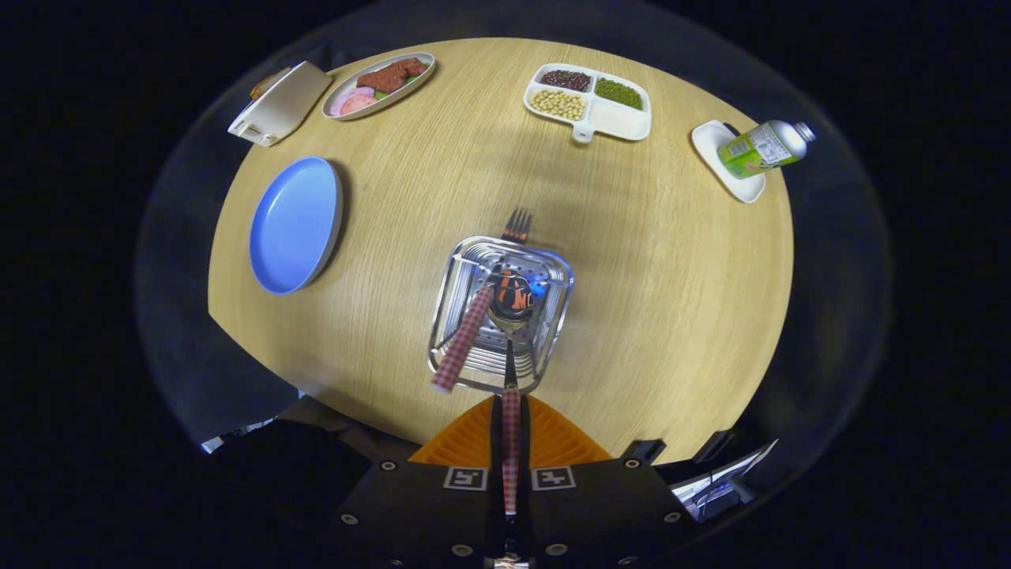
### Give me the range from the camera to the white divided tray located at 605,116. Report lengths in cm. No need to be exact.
21

